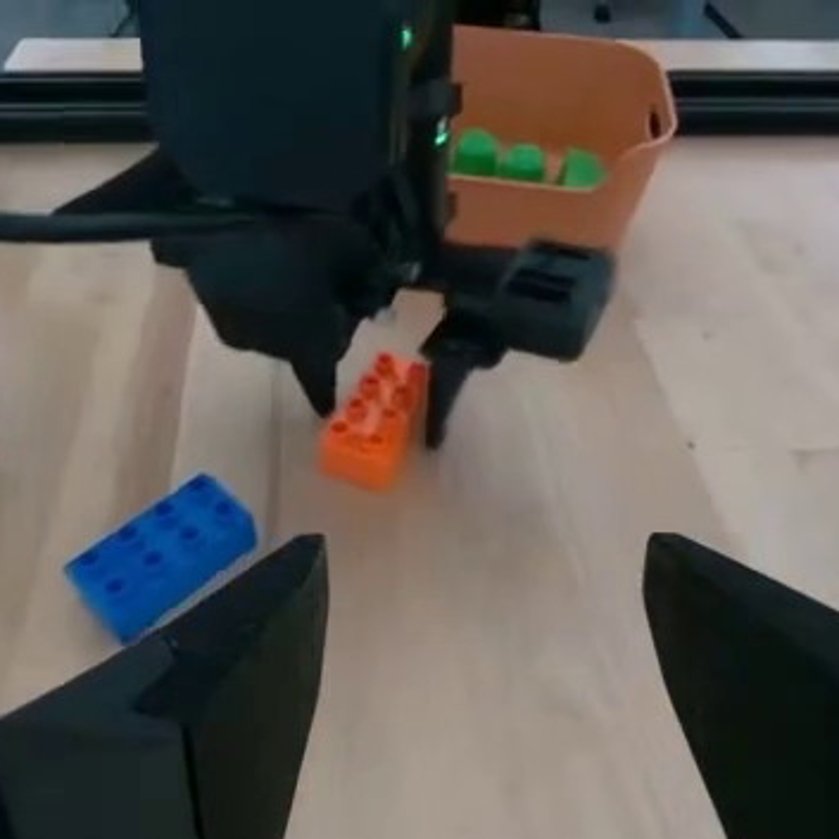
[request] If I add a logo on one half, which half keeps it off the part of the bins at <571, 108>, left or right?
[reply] left
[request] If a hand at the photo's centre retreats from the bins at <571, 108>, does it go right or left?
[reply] left
